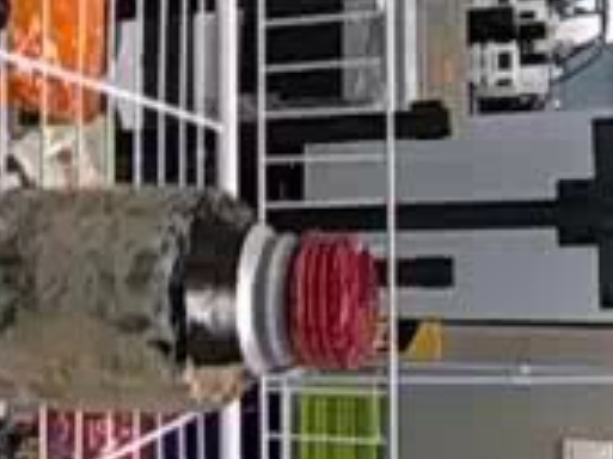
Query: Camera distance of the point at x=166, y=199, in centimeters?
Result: The depth is 20.8 centimeters.
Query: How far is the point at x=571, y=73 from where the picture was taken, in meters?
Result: Around 8.341 meters.
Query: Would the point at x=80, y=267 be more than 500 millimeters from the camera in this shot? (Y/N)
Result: N
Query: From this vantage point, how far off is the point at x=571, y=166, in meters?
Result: It's about 1.871 meters away.
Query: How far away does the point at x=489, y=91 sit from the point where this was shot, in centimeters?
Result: The depth is 862.8 centimeters.
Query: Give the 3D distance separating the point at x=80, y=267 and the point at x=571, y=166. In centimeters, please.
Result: Around 182.0 centimeters.
